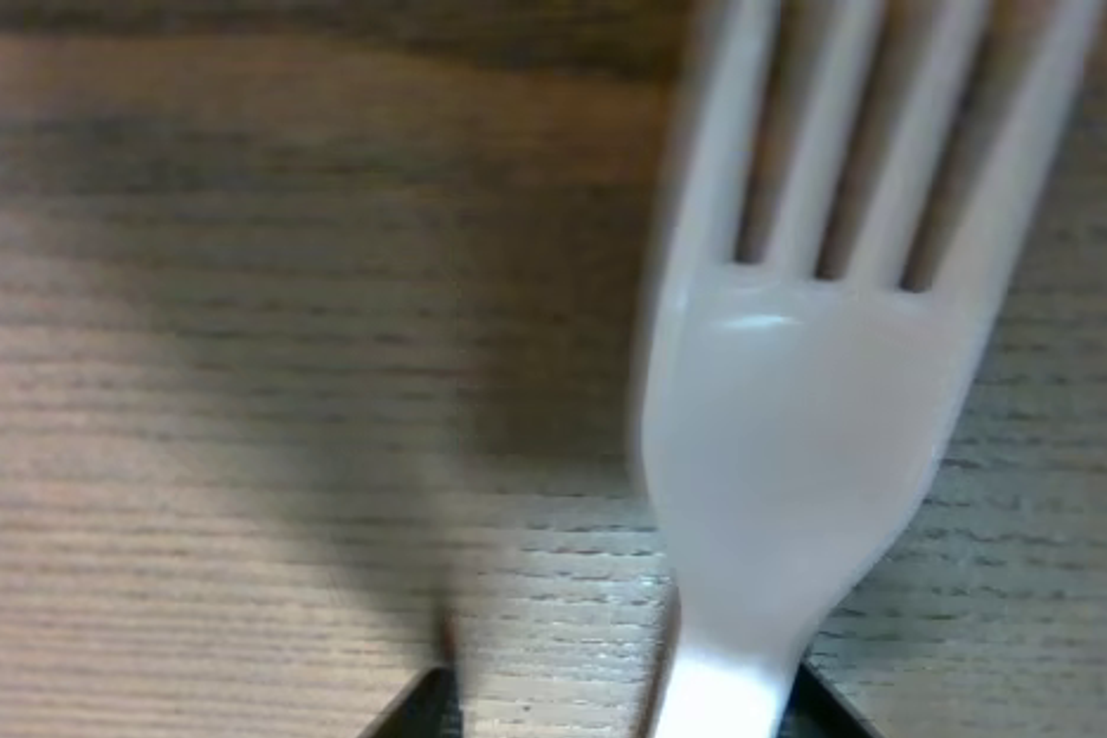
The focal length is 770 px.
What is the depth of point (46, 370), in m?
0.07
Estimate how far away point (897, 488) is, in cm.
7.3
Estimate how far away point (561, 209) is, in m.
0.06
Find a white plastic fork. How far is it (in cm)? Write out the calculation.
Pixel: (805, 379)
Endpoints: (643, 351), (940, 454)
Size in the image = sqrt((940 - 643)^2 + (454 - 351)^2) = 314 px
True size: about 2.9 cm
Depth = focal length * true size / size in the image = 770 * 2.9 / 314 = 7.1 cm
